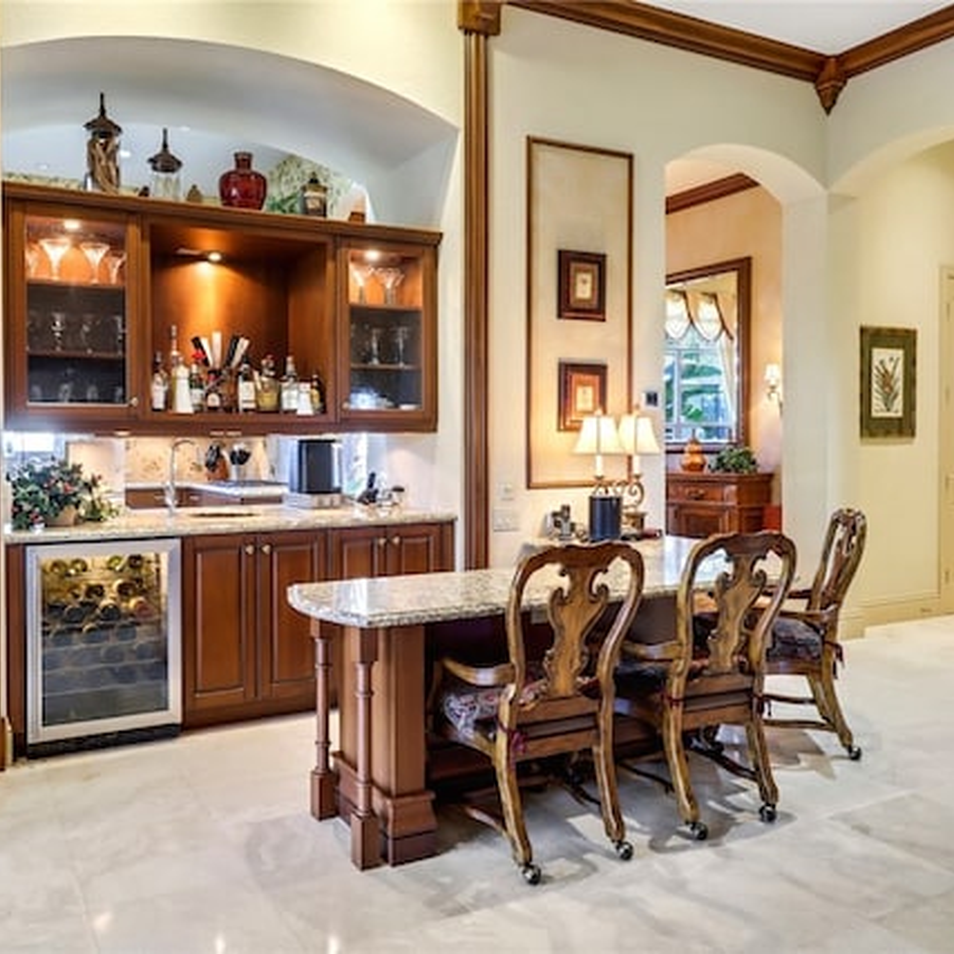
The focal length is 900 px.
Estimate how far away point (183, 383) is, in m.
4.402
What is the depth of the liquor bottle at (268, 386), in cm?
464.8
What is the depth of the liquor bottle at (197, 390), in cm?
450.4
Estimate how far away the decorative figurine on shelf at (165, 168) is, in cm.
440.6
